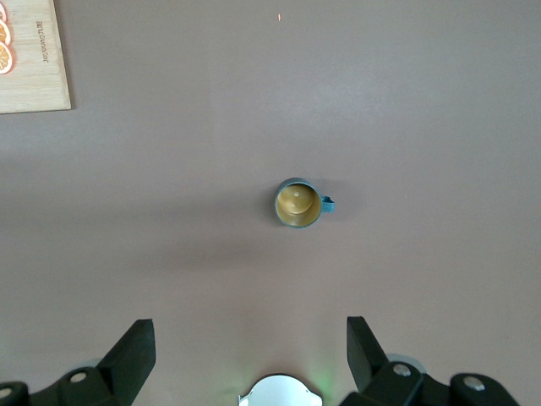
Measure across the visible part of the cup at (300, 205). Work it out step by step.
Physical span ≈ 9.2 cm
Endpoints: (286, 224), (315, 187)
Span in pixels = √((315 - 286)² + (224 - 187)²) = 47 px
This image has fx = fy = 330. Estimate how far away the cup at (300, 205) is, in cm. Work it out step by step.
Distance from the camera = focal length × physical span / span in pixels = 330 × 9.2 / 47 = 64.6 cm
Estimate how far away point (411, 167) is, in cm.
63.8
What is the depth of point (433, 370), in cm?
71.9
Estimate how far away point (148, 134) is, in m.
0.646
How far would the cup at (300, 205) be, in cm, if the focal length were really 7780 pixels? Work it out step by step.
Distance from the camera = focal length × physical span / span in pixels = 7780 × 9.2 / 47 = 1522.9 cm
